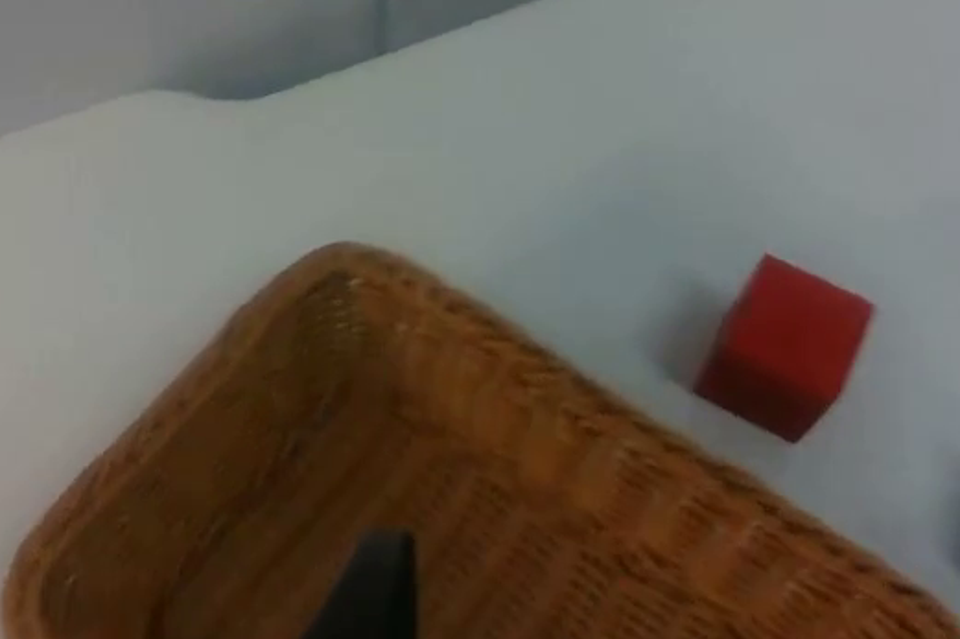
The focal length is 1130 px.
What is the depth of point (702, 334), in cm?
50.9
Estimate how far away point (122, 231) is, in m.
0.516
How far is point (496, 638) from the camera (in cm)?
42.5
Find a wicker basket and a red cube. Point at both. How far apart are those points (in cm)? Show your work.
Wicker basket: pixel (607, 569), depth ≈ 44.1 cm
Red cube: pixel (791, 334), depth ≈ 45.4 cm
Offset in the image plane ≈ 11.9 cm
Depth offset = 45.4 − 44.1 = 1.3 cm
Straight-line distance = √(offset in the image plane² + depth offset²) = √(11.9² + 1.3²) = 12.0 cm
